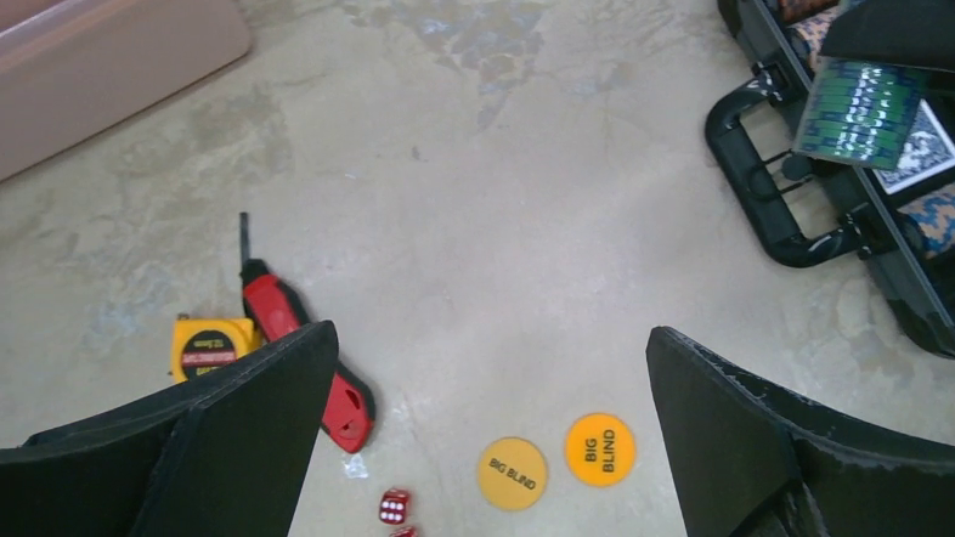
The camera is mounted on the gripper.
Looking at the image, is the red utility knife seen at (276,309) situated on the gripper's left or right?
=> left
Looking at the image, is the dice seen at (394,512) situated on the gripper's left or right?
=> left
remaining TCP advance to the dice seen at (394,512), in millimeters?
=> 22 millimeters
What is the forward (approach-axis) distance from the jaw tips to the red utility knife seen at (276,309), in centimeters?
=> 13.5 centimeters
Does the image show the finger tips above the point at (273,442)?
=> yes
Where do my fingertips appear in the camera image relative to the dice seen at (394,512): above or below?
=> above
